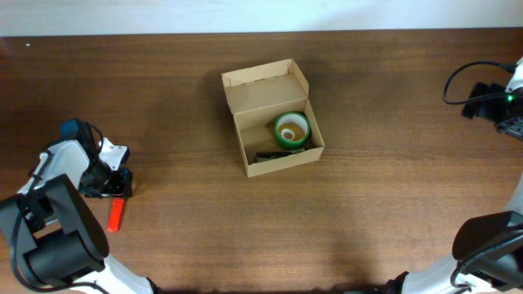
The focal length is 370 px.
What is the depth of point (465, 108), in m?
0.683
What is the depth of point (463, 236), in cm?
51.2
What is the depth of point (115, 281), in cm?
56.5
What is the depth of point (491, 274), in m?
0.485
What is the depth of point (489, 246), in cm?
45.0
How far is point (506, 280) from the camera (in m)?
0.479
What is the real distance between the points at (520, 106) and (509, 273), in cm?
26.7
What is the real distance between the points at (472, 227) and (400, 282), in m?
0.265
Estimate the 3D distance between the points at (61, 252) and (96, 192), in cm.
36.9
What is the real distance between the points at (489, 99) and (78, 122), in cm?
79.0
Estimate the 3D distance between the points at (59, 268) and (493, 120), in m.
0.714
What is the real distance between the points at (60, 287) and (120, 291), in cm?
10.4
